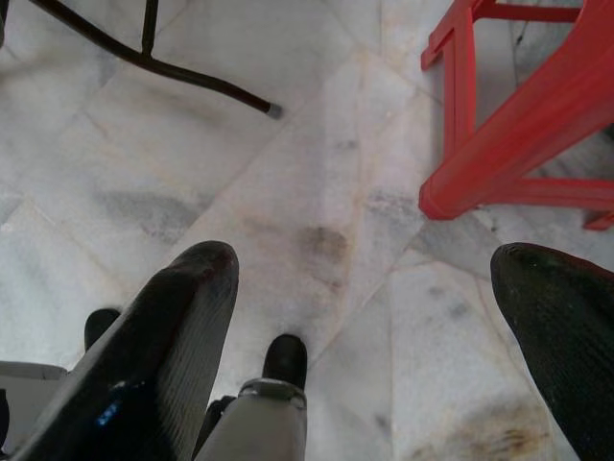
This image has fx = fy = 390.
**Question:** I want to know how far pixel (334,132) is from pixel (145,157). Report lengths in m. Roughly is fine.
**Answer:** Approximately 0.36m.

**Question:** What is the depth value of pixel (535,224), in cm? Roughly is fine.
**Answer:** 69cm from the camera.

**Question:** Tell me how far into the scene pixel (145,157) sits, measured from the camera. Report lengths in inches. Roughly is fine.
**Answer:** That's 28in.

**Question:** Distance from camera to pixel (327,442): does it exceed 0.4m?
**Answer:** Yes.

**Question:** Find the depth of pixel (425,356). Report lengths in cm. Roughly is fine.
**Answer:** Around 65cm.

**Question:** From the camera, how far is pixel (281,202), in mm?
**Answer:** That's 702mm.

